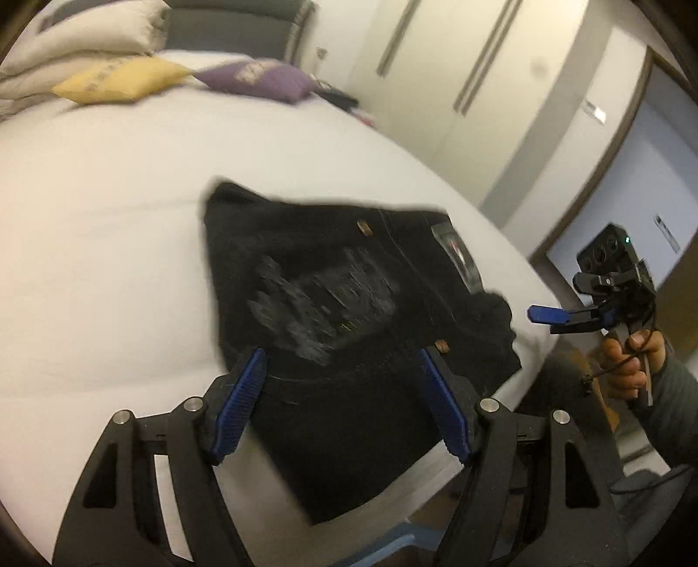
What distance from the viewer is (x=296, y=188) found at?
0.993 feet

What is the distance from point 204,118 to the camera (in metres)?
0.390

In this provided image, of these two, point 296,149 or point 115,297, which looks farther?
point 296,149

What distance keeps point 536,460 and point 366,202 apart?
1.082 feet

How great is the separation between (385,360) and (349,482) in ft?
0.239

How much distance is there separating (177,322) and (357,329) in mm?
112

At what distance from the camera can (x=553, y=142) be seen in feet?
3.517

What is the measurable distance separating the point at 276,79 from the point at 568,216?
1.745 m

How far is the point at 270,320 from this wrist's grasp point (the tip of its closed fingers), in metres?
0.043

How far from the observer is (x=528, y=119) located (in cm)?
95.5

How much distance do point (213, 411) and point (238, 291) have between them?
0.086 metres

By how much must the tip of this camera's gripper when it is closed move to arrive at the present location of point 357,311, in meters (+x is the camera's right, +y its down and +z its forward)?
(0.010, -0.019, 0.035)

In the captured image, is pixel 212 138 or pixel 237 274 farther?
pixel 212 138

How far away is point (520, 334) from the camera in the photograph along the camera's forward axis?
265 mm

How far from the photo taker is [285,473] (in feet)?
0.340

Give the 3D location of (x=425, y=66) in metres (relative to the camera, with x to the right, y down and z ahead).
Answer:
(0.545, -1.430, 1.264)

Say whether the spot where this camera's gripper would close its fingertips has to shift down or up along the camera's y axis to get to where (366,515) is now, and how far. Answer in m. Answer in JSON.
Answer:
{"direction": "down", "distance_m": 0.091}

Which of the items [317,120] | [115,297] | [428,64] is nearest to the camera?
[115,297]

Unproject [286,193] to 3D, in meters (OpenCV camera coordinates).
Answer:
(-0.063, -0.103, 0.288)

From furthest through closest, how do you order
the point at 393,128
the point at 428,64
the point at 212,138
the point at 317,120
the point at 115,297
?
1. the point at 393,128
2. the point at 428,64
3. the point at 317,120
4. the point at 212,138
5. the point at 115,297

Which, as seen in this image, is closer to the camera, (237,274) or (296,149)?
(237,274)

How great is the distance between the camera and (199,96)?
0.507 metres

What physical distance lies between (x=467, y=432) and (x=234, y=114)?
61.1 centimetres

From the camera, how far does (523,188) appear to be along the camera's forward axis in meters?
1.346

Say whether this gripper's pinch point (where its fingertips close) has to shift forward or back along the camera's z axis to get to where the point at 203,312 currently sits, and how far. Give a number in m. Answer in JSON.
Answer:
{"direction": "forward", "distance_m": 0.026}

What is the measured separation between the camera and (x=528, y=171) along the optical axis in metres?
1.256

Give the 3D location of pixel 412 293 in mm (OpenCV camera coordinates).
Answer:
(50, 6, 188)
